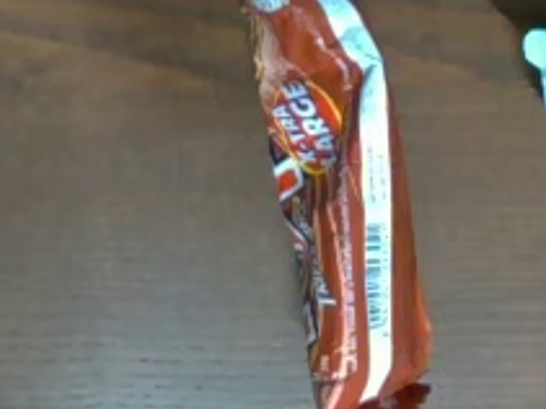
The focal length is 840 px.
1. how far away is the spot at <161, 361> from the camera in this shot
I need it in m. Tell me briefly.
About 0.282 m.
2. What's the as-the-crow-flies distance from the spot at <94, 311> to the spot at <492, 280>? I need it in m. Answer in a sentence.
It's about 0.133 m.
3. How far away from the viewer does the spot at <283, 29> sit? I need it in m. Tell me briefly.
Maybe 0.251 m.
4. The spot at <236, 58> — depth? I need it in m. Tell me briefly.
0.279 m.
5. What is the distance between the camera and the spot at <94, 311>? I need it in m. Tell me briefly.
Roughly 0.281 m.
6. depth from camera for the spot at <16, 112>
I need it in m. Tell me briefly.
Looks like 0.278 m.
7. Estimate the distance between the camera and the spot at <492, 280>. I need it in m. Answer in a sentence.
I'd say 0.284 m.
